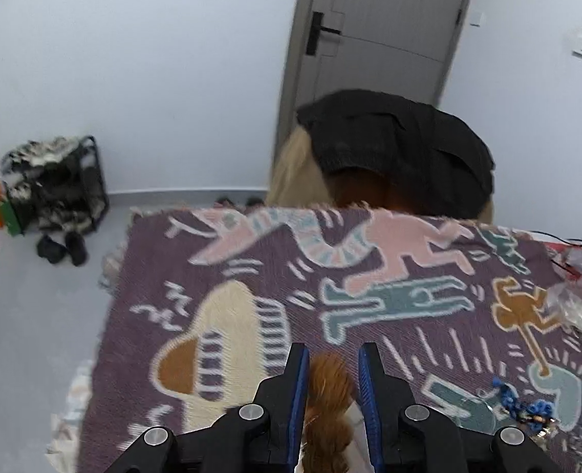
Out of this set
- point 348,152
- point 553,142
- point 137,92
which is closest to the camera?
point 348,152

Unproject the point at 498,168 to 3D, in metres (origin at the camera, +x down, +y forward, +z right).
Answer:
(-0.323, 1.130, 0.882)

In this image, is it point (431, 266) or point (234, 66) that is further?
point (234, 66)

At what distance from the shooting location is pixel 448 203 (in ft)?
2.03

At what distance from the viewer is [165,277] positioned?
1.206ft

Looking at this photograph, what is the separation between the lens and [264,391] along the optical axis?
86 mm

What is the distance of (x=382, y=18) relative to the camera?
1261 mm

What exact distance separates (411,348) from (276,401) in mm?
287

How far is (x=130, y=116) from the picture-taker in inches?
56.24

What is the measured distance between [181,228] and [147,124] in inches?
52.99

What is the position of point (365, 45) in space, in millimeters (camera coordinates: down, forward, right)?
(-978, 1353, 336)

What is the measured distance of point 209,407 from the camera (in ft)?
0.81

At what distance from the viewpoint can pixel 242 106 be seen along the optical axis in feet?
4.96

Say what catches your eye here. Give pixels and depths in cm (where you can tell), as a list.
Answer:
- brown bead bracelet [326,426]
- purple patterned cloth [277,273]: 39.7 cm
- black jacket [395,150]: 63.3 cm

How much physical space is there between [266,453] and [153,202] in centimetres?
189.4

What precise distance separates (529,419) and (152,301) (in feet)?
1.46

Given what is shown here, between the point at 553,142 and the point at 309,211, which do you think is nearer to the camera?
the point at 309,211

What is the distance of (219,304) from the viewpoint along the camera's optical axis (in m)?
0.35
